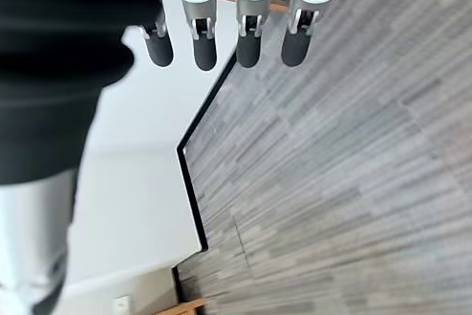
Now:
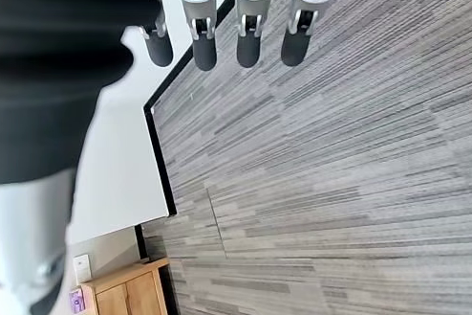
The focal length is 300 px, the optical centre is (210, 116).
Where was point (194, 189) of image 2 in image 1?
[222, 219]
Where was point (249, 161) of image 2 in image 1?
[267, 181]
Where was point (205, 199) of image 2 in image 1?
[233, 227]
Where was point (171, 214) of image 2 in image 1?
[203, 249]
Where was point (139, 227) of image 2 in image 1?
[175, 270]
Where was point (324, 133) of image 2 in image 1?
[324, 142]
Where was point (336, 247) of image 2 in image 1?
[350, 251]
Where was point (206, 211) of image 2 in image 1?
[234, 239]
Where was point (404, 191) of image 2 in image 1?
[396, 181]
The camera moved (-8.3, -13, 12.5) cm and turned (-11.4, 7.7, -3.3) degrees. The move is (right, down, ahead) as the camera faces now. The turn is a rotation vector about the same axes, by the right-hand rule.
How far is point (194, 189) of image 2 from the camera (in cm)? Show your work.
Same point in image 1: (222, 219)
Lens distortion: small
Without the rotation = (222, 219) rotated by (11.4, -7.7, 3.3) degrees = (178, 155)
Shift in y = 155 − 189 = -34 px
Pixels from centre = 155 − 116 = 39 px
Depth = (focal length × move down − pixels from centre × move ahead) / shift = (300 × (-13) − 39 × 12.5) / (-34) = (-3900 − 487.5) / (-34) = -4387.5 / (-34) = 129.0 cm
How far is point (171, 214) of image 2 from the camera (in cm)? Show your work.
Same point in image 1: (203, 249)
Lens distortion: small
Without the rotation = (203, 249) rotated by (11.4, -7.7, 3.3) degrees = (158, 182)
Shift in y = 182 − 214 = -32 px
Pixels from centre = 182 − 116 = 66 px
Depth = (focal length × move down − pixels from centre × move ahead) / shift = (300 × (-13) − 66 × 12.5) / (-32) = (-3900 − 825) / (-32) = -4725 / (-32) = 147.7 cm
